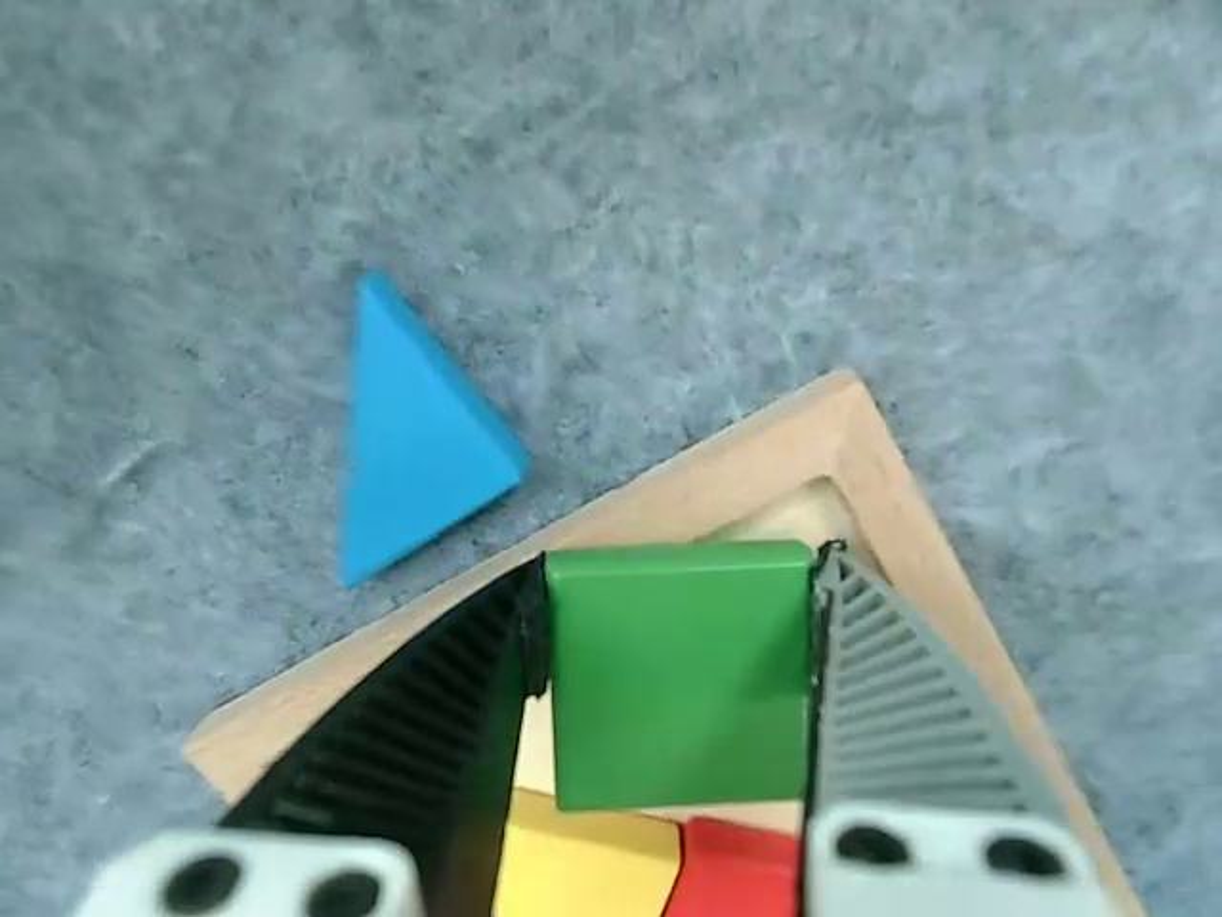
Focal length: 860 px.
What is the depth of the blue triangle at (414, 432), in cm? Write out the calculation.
Physical size ≈ 2.4 cm
Edge pixels: (347, 428), (520, 440)
Size in the image = √((520 − 347)² + (440 − 428)²) = 173 px
Distance from the camera = focal length × physical size / size in the image = 860 × 2.4 / 173 = 11.9 cm
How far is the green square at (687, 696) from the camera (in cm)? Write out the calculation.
Physical size ≈ 3.9 cm
Edge pixels: (679, 545), (693, 804)
Size in the image = √((693 − 679)² + (804 − 545)²) = 259 px
Distance from the camera = focal length × physical size / size in the image = 860 × 3.9 / 259 = 12.9 cm
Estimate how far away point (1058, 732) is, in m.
0.14
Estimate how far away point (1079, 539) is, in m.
0.13
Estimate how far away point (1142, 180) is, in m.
0.11
